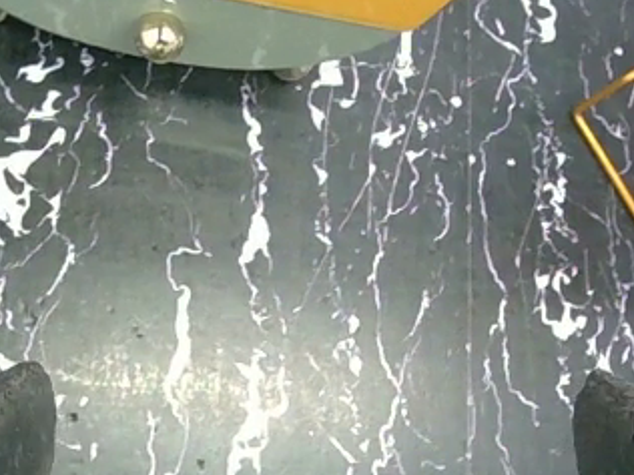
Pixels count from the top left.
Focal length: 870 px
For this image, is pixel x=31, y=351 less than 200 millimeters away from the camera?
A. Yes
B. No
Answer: B
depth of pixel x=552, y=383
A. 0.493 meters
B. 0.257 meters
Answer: A
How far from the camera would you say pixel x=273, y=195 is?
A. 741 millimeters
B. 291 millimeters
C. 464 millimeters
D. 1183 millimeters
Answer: C
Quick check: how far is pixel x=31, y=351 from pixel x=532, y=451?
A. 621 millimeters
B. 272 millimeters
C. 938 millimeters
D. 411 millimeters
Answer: B
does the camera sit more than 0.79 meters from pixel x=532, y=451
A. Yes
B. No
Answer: B
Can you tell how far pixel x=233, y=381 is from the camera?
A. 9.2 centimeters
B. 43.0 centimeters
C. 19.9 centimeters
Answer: B
